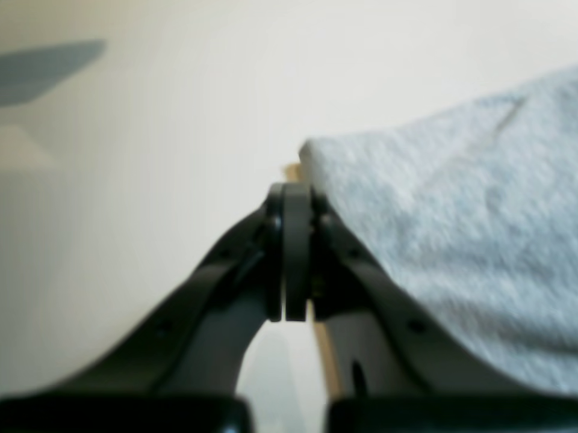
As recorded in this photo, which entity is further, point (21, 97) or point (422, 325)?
point (21, 97)

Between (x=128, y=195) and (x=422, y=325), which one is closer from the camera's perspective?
(x=422, y=325)

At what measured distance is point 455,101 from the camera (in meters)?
0.223

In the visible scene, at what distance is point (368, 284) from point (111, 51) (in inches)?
14.13

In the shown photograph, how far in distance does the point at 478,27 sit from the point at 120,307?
0.331 m

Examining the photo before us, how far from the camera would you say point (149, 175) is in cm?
25.7

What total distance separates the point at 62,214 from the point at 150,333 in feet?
0.817

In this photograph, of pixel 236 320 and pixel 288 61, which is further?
pixel 288 61

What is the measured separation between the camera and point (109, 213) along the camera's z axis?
9.90 inches

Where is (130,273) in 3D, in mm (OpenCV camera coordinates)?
(-112, 40, 232)

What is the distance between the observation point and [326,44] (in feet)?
0.897

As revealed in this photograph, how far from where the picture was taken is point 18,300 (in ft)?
0.799

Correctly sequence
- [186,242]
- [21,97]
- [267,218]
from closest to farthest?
1. [267,218]
2. [186,242]
3. [21,97]

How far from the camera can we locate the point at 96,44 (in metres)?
0.329

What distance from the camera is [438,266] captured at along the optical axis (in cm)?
18.9

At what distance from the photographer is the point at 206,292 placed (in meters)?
0.073

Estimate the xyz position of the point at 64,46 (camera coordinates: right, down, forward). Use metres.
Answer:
(-0.229, -0.173, 0.335)

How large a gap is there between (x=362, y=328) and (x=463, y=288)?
0.137 m

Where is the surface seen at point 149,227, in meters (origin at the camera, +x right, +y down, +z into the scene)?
(-0.103, 0.008, 0.241)

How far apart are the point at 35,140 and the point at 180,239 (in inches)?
7.09

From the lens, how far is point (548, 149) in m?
0.190

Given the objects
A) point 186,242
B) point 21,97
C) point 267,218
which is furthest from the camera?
point 21,97

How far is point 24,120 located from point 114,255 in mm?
179
